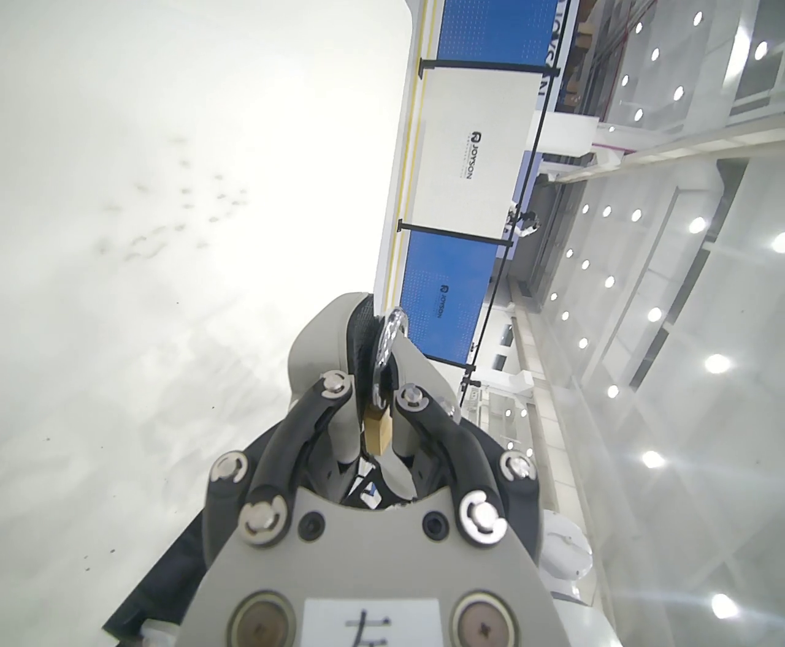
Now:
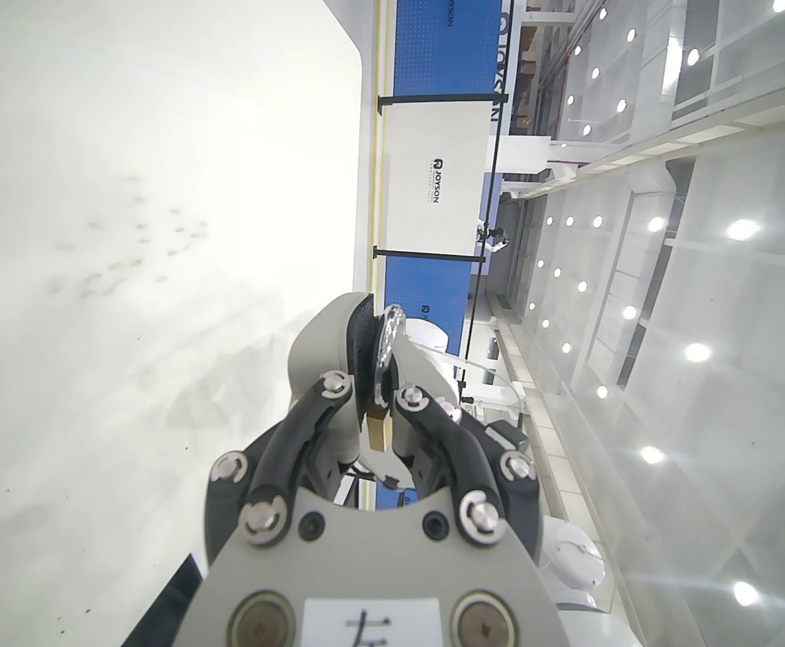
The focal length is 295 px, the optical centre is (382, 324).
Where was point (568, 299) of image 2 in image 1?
[593, 294]
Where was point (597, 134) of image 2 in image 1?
[649, 121]
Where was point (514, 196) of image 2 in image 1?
[551, 178]
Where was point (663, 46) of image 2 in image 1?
[730, 35]
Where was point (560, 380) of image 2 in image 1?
[572, 374]
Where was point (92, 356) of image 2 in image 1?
[133, 318]
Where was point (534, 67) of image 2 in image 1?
[590, 41]
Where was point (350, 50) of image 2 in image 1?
[402, 10]
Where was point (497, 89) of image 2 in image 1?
[548, 61]
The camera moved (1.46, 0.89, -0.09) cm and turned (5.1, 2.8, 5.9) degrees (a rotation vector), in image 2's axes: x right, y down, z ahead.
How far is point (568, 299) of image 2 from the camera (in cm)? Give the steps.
Same point in image 1: (593, 294)
Lens distortion: small
Without the rotation = (593, 294) rotated by (-5.1, -2.8, -5.9) degrees = (568, 301)
Disparity in y = 301 - 299 = 2 px, too small to triangulate
Estimated depth ≈ 555.4 cm
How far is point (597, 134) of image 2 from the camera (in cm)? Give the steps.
Same point in image 1: (649, 121)
Lens distortion: too large to triangulate
Estimated depth ≈ 426.4 cm
